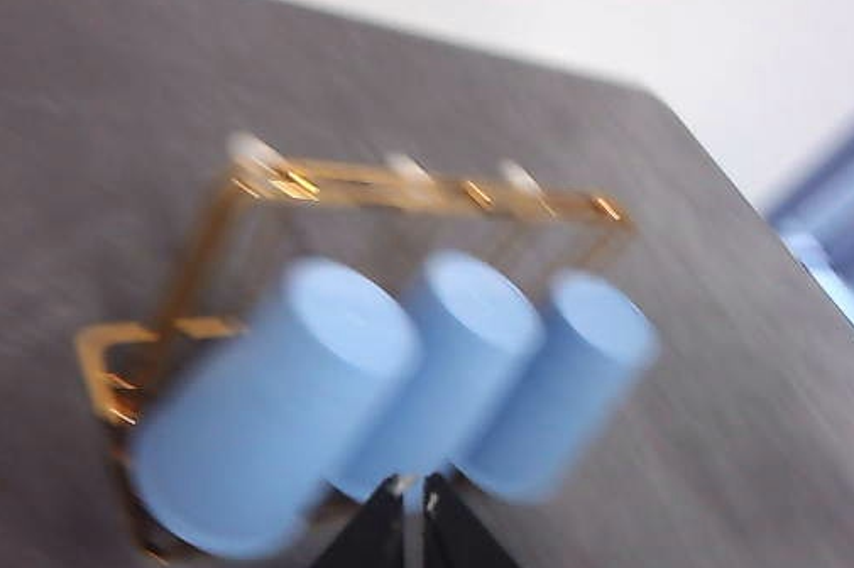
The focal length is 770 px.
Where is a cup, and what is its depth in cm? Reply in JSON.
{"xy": [234, 455], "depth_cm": 29.1}
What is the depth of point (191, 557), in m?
0.353
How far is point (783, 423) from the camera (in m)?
0.699
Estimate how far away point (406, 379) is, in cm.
32.9
